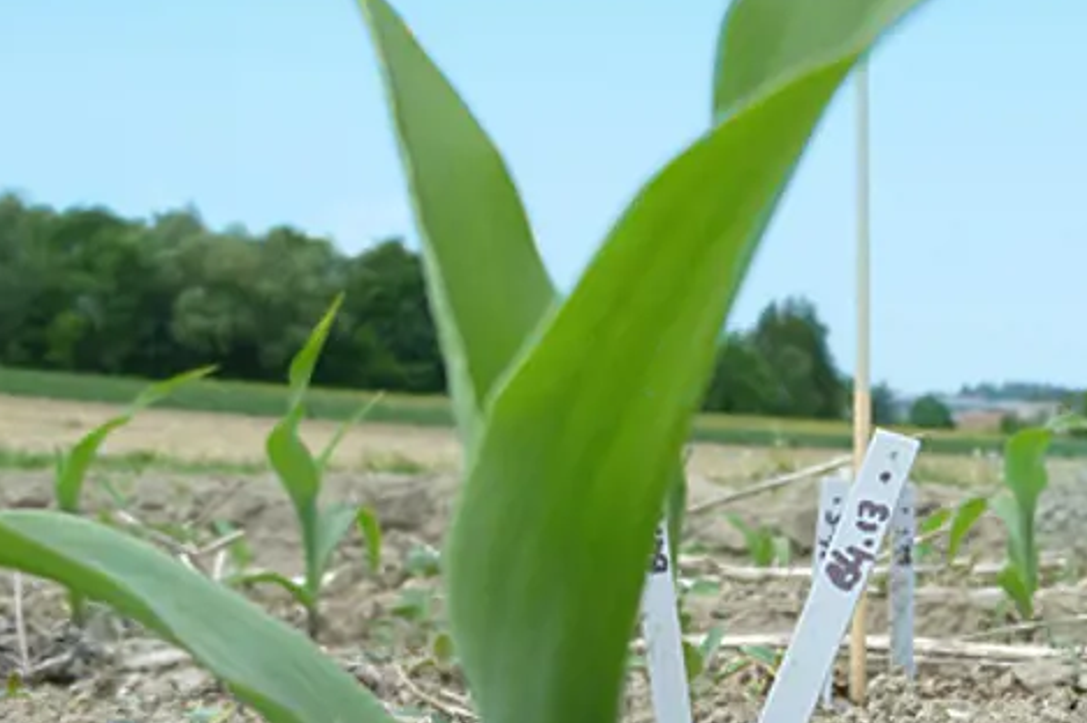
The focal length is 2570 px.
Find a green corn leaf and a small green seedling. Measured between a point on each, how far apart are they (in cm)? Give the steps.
Green corn leaf: at (455, 207), depth ≈ 41.6 cm
Small green seedling: at (309, 483), depth ≈ 100.7 cm
Difference in the image plane ≈ 15.8 cm
Depth difference = 100.7 - 41.6 = 59.1 cm
Distance = √(difference in the image plane² + depth difference²) = √(15.8² + 59.1²) = 61.2 cm
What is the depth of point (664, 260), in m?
0.388
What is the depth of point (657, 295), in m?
0.389
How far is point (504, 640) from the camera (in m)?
0.407
